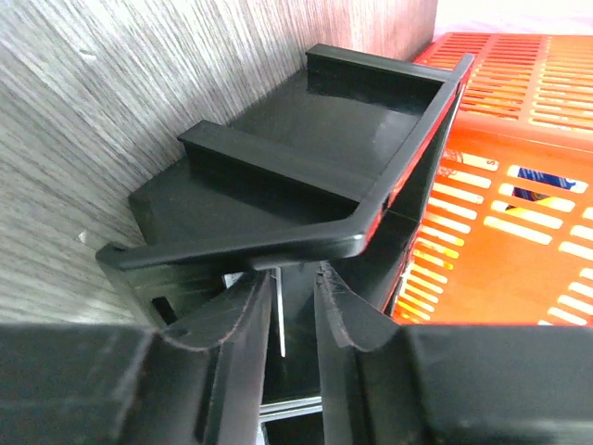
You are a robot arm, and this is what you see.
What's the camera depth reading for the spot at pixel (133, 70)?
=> 10.6 cm
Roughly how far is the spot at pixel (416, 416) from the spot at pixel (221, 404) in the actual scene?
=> 3.8 cm
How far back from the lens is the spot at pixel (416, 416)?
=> 3.8 cm
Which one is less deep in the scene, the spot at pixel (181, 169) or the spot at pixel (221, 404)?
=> the spot at pixel (221, 404)
